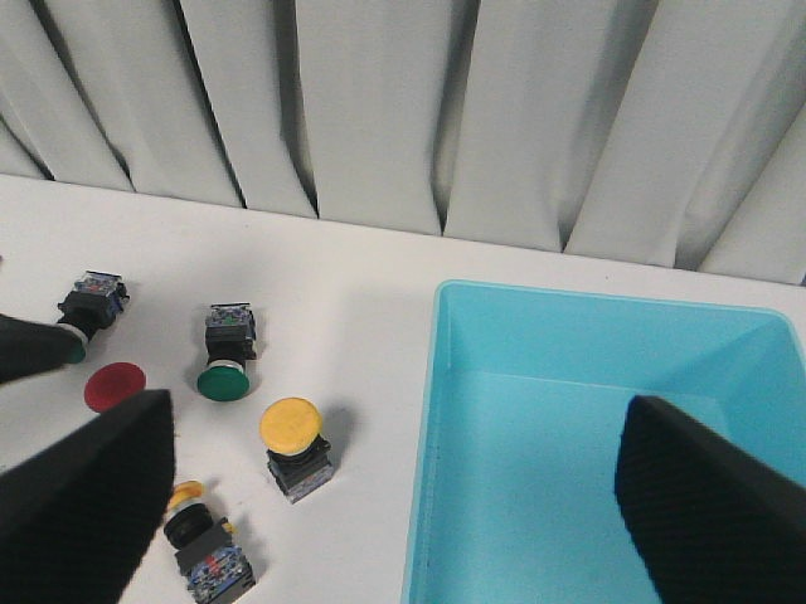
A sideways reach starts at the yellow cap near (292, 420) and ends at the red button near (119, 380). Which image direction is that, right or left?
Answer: left
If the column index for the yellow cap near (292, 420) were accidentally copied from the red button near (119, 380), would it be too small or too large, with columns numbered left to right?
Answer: too small
